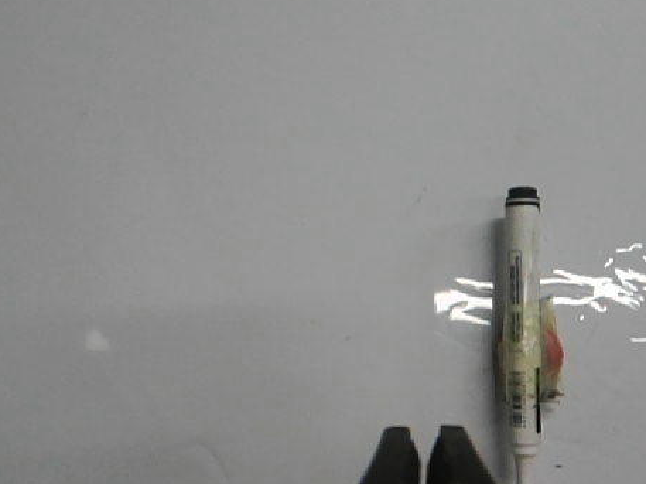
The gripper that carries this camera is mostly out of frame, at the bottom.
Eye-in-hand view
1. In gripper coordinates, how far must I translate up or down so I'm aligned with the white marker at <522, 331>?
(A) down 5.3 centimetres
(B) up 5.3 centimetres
A
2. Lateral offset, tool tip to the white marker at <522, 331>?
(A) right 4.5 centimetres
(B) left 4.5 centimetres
A
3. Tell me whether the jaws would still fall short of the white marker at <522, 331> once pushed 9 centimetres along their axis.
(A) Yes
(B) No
A
